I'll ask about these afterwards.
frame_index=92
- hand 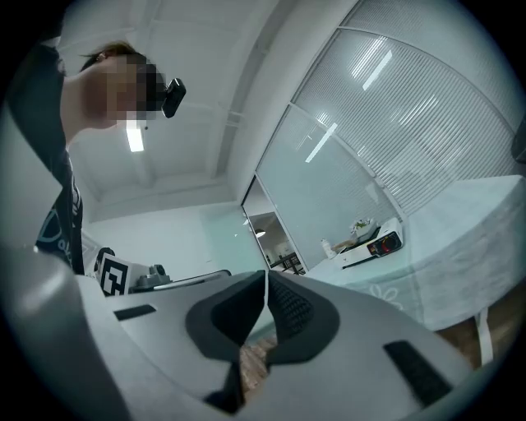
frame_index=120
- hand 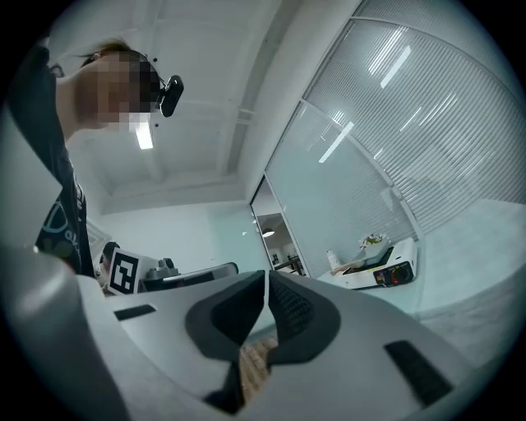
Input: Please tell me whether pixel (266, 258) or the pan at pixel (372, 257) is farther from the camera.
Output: pixel (266, 258)
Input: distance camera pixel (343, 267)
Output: I'd estimate 0.41 meters.
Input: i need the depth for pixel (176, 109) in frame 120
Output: It's roughly 1.48 meters from the lens.
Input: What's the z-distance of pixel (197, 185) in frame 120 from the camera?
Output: Looks like 2.62 meters.
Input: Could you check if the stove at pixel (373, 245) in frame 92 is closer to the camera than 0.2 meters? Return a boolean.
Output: False
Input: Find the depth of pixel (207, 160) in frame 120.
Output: Maybe 2.66 meters.
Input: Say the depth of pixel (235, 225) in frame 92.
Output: Roughly 2.40 meters from the viewpoint.
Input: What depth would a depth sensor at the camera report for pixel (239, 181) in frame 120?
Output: Close to 3.07 meters.
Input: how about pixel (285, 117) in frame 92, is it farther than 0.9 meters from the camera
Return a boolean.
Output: True
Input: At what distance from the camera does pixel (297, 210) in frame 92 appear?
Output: Approximately 1.40 meters.
